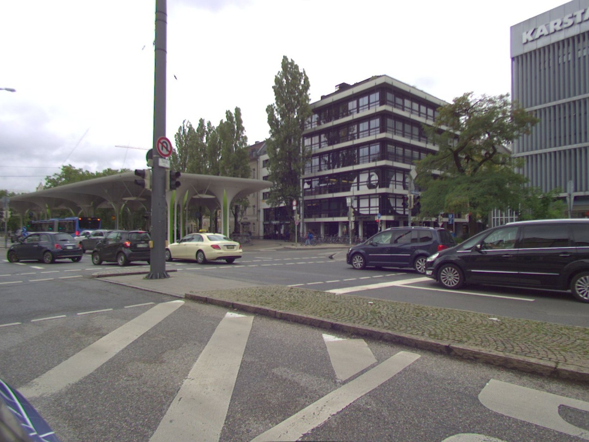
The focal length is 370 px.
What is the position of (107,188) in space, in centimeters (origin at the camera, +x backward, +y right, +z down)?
(-4575, -2276, -382)

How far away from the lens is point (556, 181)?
3177cm

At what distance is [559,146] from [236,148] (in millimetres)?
53210

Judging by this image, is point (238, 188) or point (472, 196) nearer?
point (472, 196)

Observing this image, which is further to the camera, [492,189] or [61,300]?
[492,189]

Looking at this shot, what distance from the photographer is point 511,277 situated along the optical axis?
8175mm

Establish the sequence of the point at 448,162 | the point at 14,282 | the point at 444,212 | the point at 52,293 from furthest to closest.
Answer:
the point at 448,162 > the point at 444,212 > the point at 14,282 > the point at 52,293

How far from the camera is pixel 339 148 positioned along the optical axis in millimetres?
54181

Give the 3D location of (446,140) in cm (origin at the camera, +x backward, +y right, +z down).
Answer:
(-2329, 983, -501)

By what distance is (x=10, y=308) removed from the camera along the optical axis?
7.28 metres

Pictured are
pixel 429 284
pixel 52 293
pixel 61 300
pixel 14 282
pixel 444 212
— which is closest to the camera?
pixel 61 300

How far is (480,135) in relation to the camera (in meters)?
18.0

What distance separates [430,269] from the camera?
12.5 metres

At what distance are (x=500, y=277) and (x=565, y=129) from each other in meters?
31.1

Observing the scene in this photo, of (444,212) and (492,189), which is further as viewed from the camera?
(444,212)

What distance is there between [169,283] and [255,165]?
66.8m

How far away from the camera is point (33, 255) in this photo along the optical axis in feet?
58.7

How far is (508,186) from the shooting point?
19124 mm

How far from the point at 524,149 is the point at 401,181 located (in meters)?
19.3

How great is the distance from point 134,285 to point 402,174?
4731 cm

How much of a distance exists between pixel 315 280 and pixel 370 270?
11.8 ft

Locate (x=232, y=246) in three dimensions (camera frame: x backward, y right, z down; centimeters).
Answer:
(-1634, -272, 108)

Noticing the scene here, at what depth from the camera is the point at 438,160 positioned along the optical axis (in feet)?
72.0
